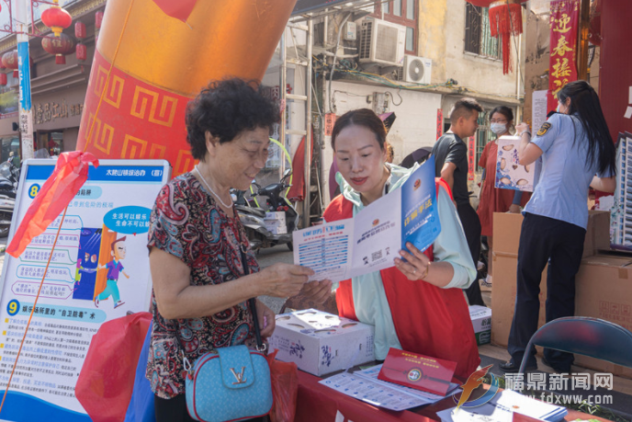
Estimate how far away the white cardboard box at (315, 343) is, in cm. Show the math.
Endpoints: (274, 330), (374, 360)
Physical size ≈ 35.7 cm
Size in the image = √((374 - 274)² + (360 - 330)²) = 104 px
Focal length ≈ 480 px
Distance = focal length · physical size / size in the image = 480 · 35.7 / 104 = 164.8 cm
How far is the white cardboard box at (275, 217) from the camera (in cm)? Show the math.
Endpoints: (265, 214), (285, 218)
Physical size ≈ 31.9 cm
Size in the image = √((285 - 265)² + (218 - 214)²) = 20 px
Distance = focal length · physical size / size in the image = 480 · 31.9 / 20 = 765.6 cm
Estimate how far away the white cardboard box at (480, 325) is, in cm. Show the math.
Endpoints: (479, 305), (485, 344)
Physical size ≈ 27.9 cm
Size in the image = √((485 - 479)² + (344 - 305)²) = 39 px
Distance = focal length · physical size / size in the image = 480 · 27.9 / 39 = 343.4 cm
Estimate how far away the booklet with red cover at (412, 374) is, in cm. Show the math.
Endpoints: (383, 362), (451, 380)
Physical size ≈ 21.3 cm
Size in the image = √((451 - 383)² + (380 - 362)²) = 70 px
Distance = focal length · physical size / size in the image = 480 · 21.3 / 70 = 146.1 cm
